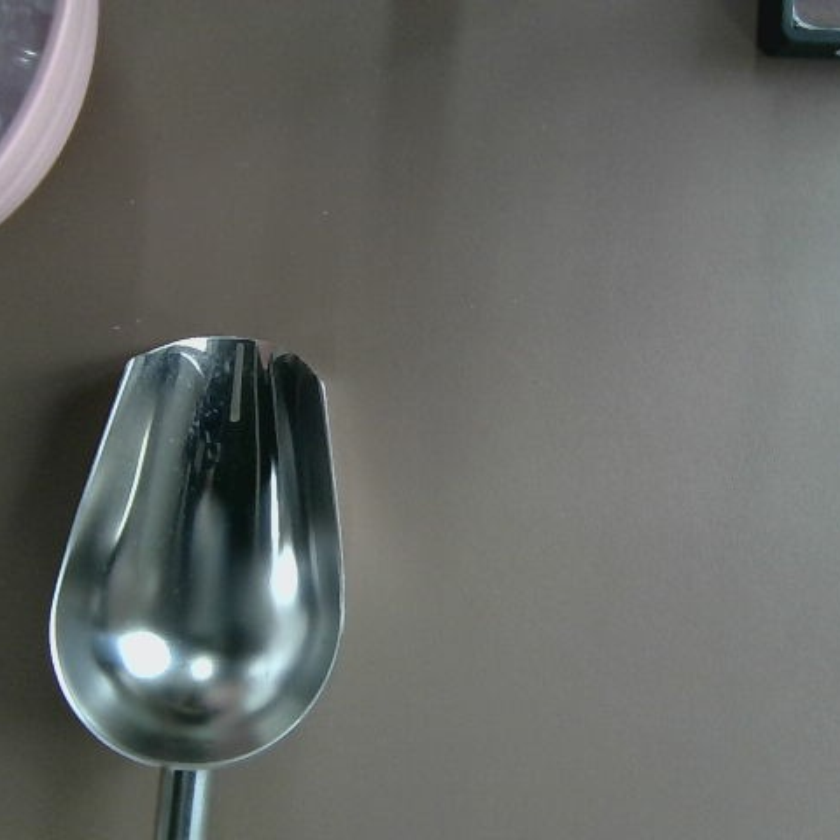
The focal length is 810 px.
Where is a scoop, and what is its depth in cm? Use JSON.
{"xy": [196, 608], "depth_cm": 29.0}
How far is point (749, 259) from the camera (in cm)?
32.3
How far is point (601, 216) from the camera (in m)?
0.317
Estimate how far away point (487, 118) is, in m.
0.312
